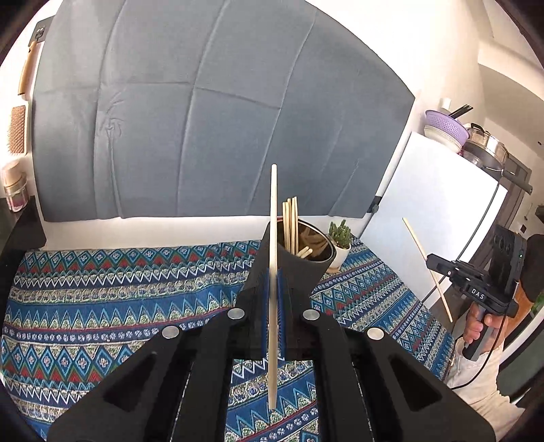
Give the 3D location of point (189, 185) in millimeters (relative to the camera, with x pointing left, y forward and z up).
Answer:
(186, 450, 83)

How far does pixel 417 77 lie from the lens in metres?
0.545

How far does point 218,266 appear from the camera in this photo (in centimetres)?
40.2

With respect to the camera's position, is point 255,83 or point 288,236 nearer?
point 288,236

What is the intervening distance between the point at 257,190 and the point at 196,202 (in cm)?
16.2

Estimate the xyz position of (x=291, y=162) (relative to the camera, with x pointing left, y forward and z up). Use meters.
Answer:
(-0.055, 0.544, 0.159)

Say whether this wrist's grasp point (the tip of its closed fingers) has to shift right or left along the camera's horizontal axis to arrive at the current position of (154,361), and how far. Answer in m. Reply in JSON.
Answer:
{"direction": "left", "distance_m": 0.040}

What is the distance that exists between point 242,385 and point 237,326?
242mm

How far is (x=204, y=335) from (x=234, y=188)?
1.542 feet

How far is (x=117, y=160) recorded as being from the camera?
1.084 feet

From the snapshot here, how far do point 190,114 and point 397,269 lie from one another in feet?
3.191

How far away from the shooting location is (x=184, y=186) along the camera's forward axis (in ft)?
1.459

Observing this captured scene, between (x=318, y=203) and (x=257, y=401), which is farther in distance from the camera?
(x=318, y=203)

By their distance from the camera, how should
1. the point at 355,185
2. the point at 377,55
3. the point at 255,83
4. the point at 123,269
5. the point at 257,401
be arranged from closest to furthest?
the point at 257,401 → the point at 123,269 → the point at 255,83 → the point at 377,55 → the point at 355,185

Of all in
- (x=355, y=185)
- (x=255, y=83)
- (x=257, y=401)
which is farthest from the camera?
(x=355, y=185)

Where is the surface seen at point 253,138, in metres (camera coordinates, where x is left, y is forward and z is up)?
(0.040, 0.454, 0.191)

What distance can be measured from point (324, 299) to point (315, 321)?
1.259 feet

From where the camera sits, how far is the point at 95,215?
36.3cm

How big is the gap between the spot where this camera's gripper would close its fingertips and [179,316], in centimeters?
24.1

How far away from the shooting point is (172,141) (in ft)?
1.217

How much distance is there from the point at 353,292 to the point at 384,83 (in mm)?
662

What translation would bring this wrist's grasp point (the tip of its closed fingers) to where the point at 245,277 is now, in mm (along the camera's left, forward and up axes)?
(51, 280, -79)

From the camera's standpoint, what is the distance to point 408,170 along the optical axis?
0.762 m

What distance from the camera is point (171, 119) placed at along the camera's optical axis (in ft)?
1.126

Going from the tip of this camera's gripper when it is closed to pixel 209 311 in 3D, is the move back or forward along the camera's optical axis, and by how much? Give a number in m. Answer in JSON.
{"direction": "forward", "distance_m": 0.181}

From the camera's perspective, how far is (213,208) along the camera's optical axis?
52.0 centimetres

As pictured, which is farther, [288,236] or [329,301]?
[329,301]
